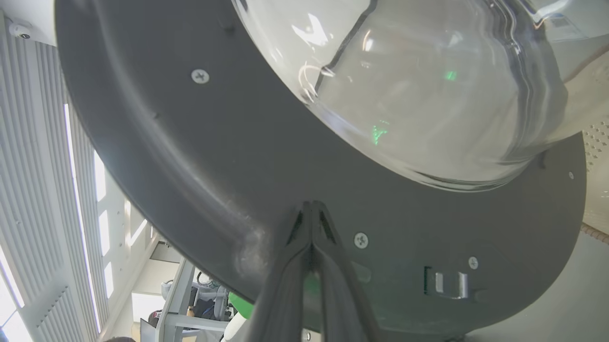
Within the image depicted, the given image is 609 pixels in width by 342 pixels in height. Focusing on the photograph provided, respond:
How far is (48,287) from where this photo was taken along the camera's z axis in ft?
7.371

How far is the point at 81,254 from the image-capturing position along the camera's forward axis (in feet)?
8.770

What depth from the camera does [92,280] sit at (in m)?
2.898

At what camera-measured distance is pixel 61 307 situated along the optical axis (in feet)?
7.952

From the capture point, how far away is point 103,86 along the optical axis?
0.100m

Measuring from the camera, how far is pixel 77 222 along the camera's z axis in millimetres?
2549

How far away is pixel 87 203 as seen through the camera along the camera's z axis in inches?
104.84

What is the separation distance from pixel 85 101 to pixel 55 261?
3.486 m

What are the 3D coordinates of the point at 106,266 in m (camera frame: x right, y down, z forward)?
(-2.730, 1.354, 3.126)

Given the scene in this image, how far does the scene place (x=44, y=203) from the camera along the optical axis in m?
2.097

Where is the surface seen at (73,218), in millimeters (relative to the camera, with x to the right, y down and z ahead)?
(-2551, 558, 2492)

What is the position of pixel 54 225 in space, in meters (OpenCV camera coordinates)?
(-2.529, 0.579, 2.255)

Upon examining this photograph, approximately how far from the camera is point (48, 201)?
2.146 m
